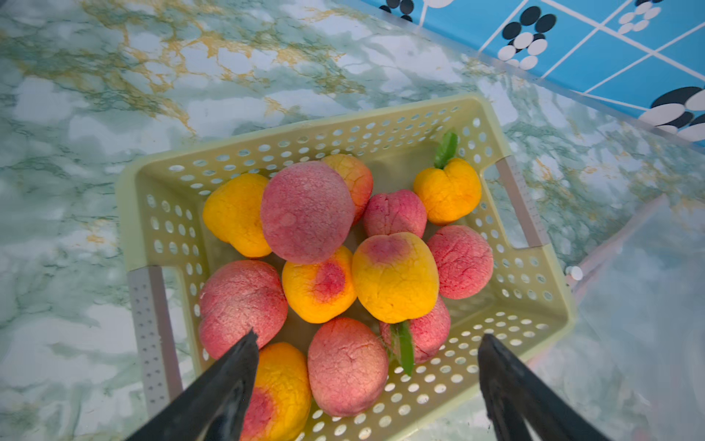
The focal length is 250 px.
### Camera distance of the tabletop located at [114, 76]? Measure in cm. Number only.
24.4

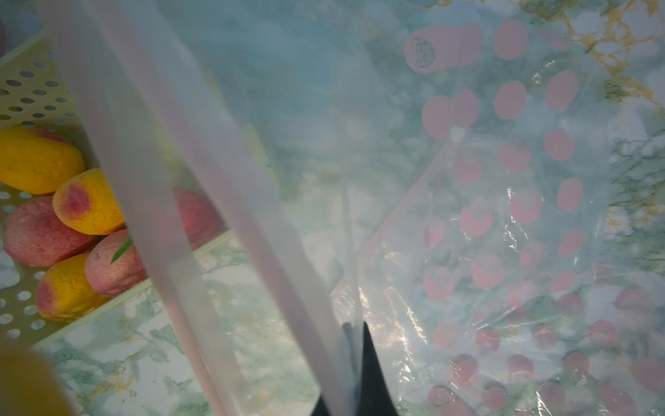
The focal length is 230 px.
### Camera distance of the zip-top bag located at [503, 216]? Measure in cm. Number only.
24.9

